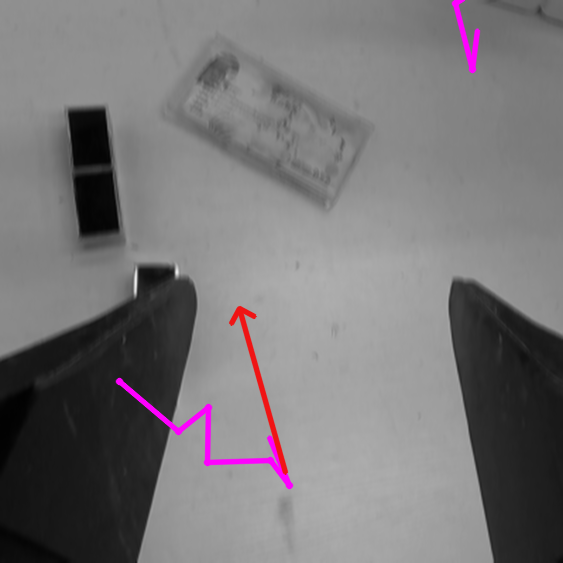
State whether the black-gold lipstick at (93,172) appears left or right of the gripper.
left
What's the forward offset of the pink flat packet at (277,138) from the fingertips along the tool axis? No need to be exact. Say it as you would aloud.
one hundred seventy-six millimetres
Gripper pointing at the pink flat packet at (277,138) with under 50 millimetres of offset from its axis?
no
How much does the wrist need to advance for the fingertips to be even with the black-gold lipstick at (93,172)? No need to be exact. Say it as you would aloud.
one hundred twenty-eight millimetres
